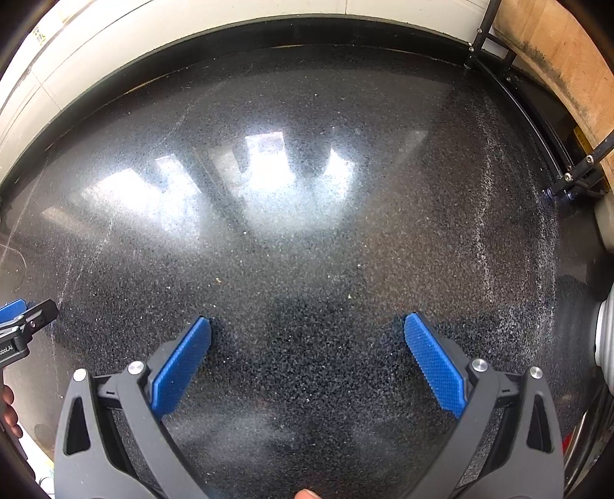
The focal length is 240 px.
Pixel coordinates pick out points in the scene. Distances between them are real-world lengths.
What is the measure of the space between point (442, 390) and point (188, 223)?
14.9 centimetres

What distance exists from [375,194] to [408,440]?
0.14 m

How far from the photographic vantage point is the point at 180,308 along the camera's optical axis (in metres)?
0.11

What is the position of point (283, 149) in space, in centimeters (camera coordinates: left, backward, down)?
(1.5, -13.7, -6.5)

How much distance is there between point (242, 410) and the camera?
0.10 metres

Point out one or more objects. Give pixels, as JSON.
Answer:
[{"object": "wooden board", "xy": [556, 65]}, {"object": "black metal rack leg", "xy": [571, 180]}]

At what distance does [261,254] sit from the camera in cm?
11.9

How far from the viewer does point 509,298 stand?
0.355 feet

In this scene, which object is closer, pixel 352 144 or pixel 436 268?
pixel 436 268

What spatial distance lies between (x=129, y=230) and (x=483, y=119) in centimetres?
30.9

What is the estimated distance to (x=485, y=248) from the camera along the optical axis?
0.12 m

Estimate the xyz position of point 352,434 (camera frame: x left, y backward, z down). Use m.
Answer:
(-0.023, -0.093, 0.093)

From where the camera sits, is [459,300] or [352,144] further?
[352,144]

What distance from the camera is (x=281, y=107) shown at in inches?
5.83

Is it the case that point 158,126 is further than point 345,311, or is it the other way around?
point 158,126

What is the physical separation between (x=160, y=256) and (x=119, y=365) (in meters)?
0.08

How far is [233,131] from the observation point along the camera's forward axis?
14.3 cm

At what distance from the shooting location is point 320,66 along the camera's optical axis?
6.49 inches
